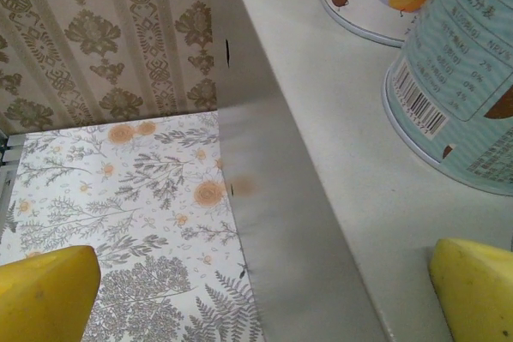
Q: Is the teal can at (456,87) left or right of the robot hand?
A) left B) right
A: B)
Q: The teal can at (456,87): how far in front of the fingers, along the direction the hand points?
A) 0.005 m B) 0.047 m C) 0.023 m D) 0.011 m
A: C)
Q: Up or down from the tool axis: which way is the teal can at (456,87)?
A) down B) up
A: B)
